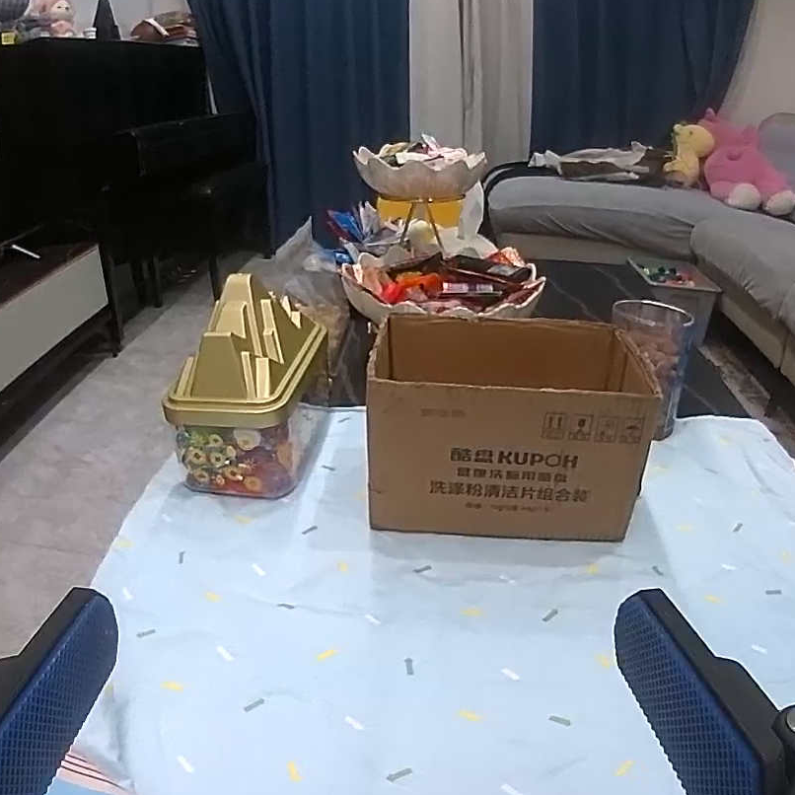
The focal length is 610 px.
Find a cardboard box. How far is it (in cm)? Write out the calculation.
Pixel: (506, 427)
Opposite edges: (365, 419), (657, 434)
Apparent span = sqrt((657 - 365)**2 + (434 - 419)**2) = 292 px
Actual span ~ 23.5 cm
Distance from the camera = focal length * actual span / apparent span = 610 * 23.5 / 292 = 49.1 cm
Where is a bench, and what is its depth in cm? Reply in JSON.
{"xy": [471, 686], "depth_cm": 38.9}
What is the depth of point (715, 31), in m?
2.12
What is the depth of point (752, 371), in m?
1.66
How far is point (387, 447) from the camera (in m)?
0.49
